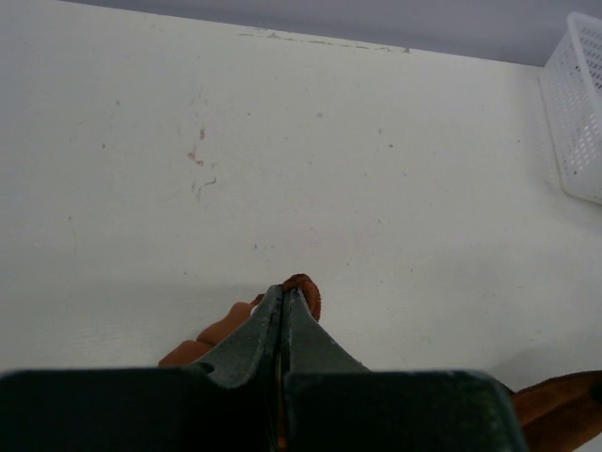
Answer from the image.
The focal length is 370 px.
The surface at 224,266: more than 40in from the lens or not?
no

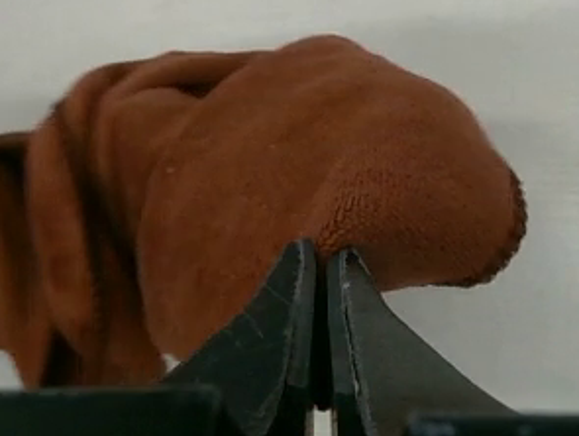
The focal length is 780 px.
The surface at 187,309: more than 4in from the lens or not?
yes

